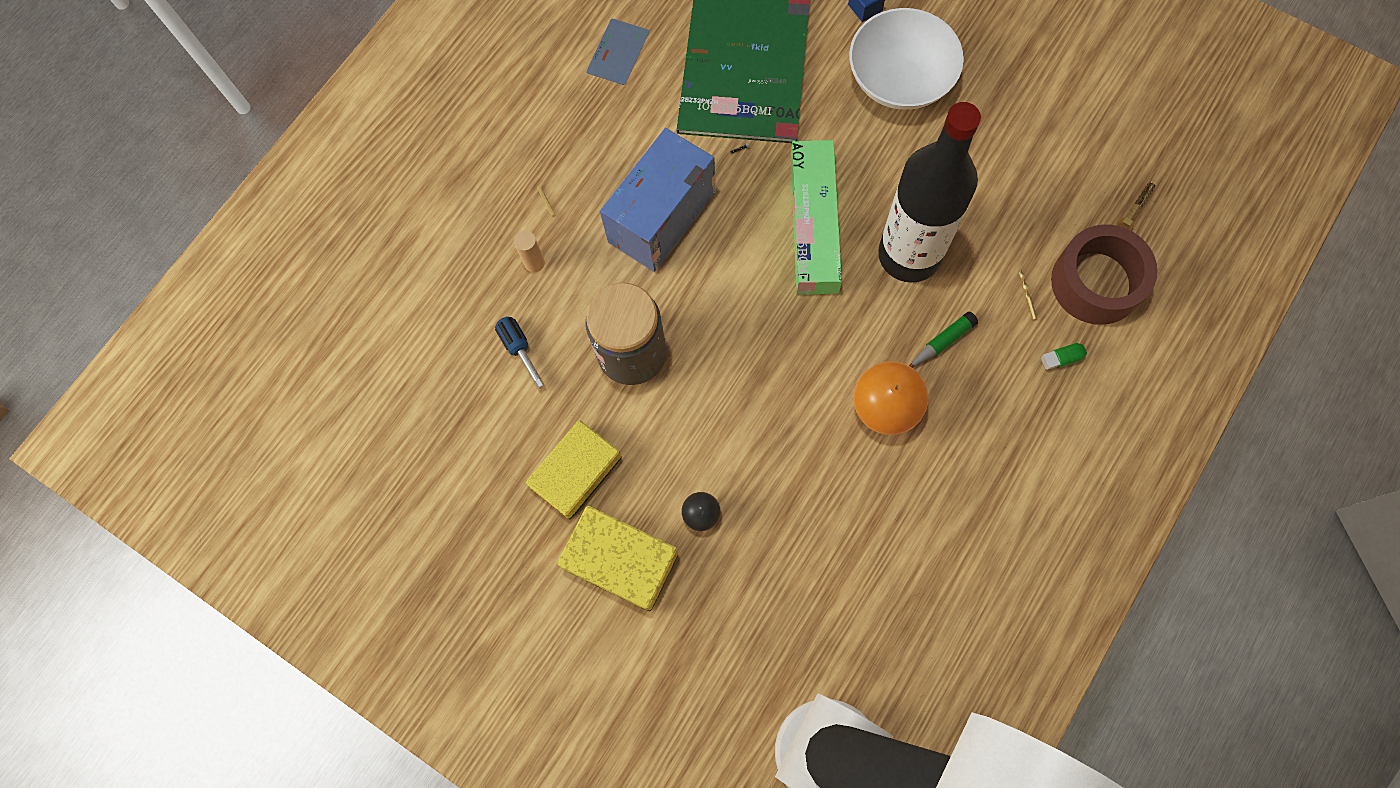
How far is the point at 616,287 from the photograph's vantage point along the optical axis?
43.50 inches

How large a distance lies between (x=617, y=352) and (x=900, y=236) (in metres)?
0.334

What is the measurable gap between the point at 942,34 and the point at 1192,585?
3.449ft

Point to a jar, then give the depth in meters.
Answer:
[626, 333], 1.090 meters

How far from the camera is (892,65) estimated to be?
1.311 metres

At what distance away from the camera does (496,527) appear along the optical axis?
1163 mm

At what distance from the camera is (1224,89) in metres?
1.292

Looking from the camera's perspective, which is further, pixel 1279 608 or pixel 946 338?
pixel 1279 608

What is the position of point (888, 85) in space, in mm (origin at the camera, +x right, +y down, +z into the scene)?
(235, -385, 1303)

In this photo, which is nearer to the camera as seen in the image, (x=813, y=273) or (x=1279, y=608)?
(x=813, y=273)

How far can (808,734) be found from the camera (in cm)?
97.9

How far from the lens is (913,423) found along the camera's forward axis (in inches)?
44.57

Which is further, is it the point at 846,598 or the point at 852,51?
the point at 852,51

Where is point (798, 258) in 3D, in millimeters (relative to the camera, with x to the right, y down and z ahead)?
(113, -156, 1203)

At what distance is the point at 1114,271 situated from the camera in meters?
1.228

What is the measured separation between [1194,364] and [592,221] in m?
0.720

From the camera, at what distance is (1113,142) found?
127.6cm

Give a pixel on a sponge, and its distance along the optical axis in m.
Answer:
[574, 469], 1.147 m

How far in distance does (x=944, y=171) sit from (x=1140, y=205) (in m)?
0.361
